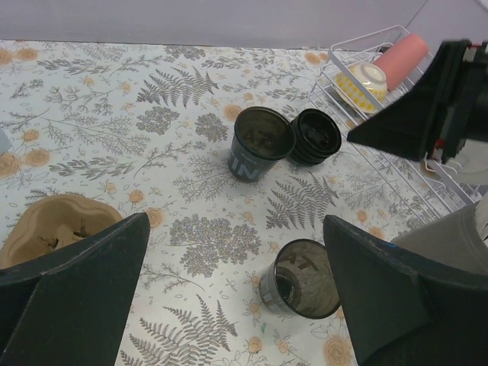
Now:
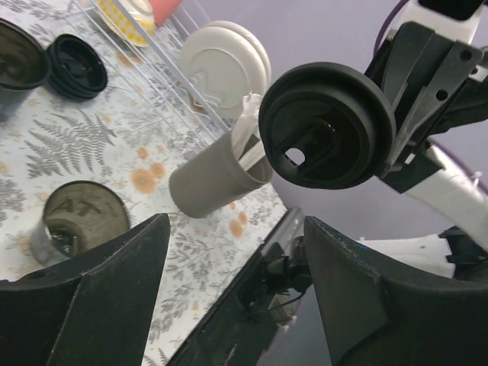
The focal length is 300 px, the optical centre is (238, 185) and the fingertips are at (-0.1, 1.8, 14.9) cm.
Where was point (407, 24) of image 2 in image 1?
out of view
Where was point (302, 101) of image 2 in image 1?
out of view
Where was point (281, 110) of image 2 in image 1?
out of view
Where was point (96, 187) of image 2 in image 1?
[317, 247]
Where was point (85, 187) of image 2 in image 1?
[307, 245]
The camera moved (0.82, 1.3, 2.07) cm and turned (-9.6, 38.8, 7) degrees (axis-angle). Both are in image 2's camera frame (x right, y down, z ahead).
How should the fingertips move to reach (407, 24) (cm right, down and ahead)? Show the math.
Same point in image 1: out of view, so can't triangulate
Estimated depth ≈ 22.0 cm
Right of the camera ≈ 12.6 cm
Down from the camera ≈ -12.0 cm
Offset = (right, down, depth) - fingertips = (12.6, -12.0, 22.0) - (-0.1, 1.8, 14.9) = (12.7, -13.8, 7.1) cm
If I closed now, would that point be between the fingertips? no
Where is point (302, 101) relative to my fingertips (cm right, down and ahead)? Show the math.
Same point in image 1: out of view, so can't triangulate
Estimated depth ≈ 17.6 cm
Right of the camera = (x - centre x) × depth / focal length = (302 - 238) × 17.6 / 300 = 3.8 cm
Down from the camera = (y - centre y) × depth / focal length = (101 - 185) × 17.6 / 300 = -4.9 cm
Offset = (right, down, depth) - fingertips = (3.8, -4.9, 17.6) - (-0.1, 1.8, 14.9) = (3.9, -6.7, 2.7) cm
If I closed now, would that point be between the fingertips? no
